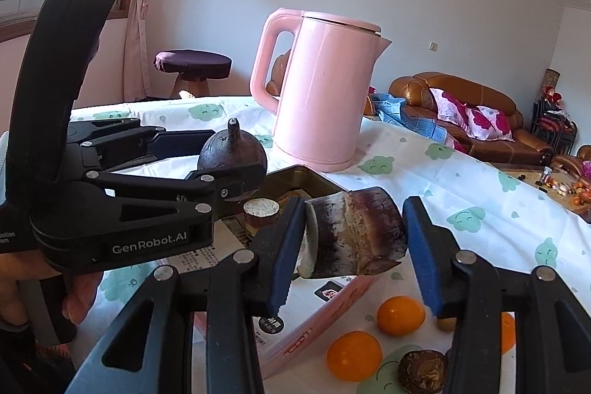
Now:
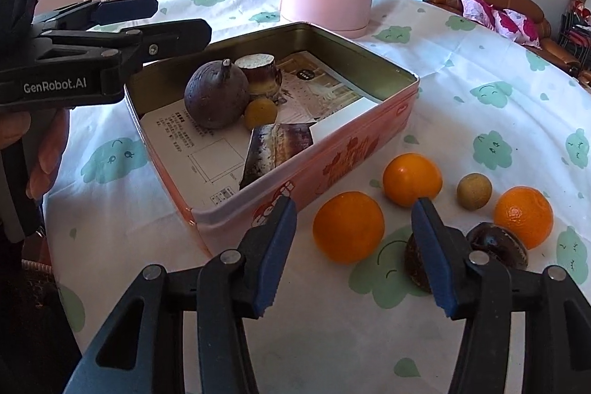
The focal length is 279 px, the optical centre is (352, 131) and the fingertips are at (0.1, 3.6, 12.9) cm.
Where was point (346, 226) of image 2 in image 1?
[354, 358]
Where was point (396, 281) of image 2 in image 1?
[392, 391]
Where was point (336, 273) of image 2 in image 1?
[346, 389]
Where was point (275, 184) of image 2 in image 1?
[299, 333]
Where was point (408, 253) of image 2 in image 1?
[400, 371]
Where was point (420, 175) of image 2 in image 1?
[407, 313]
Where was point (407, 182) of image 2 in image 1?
[397, 319]
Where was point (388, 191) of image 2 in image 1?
[381, 325]
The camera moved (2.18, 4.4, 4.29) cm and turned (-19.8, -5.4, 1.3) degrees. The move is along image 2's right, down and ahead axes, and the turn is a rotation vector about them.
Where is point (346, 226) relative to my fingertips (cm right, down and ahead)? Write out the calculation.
In image 1: (354, 358)
Lens distortion: noticeable, but triangulation still works here
With the camera's turn undone = (354, 358) rotated by (19.8, 5.4, -1.3) degrees = (381, 229)
Parallax in x = 381 - 346 = 35 px
Pixels from centre = 381 - 352 = 29 px
Depth = (focal length * move right - pixels from centre * move ahead) / parallax = (279 * 2.18 - 29 * 4.29) / 35 = (608.22 - 124.41) / 35 = 483.81 / 35 = 13.8 cm
Right of the camera ≈ -0.3 cm
Down from the camera ≈ 4.9 cm
Offset = (right, down, depth) - fingertips = (-0.3, 4.9, 13.8) - (0.1, 3.6, 12.9) = (-0.4, 1.3, 0.9) cm
Would closing now pinch that exact spot? maybe
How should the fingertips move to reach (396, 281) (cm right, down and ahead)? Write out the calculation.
In image 1: (392, 391)
Lens distortion: too large to triangulate
Estimated depth ≈ 13.5 cm
Right of the camera ≈ 2.4 cm
Down from the camera ≈ 8.2 cm
Offset = (right, down, depth) - fingertips = (2.4, 8.2, 13.5) - (0.1, 3.6, 12.9) = (2.3, 4.6, 0.6) cm
Would closing now pinch that exact spot? no
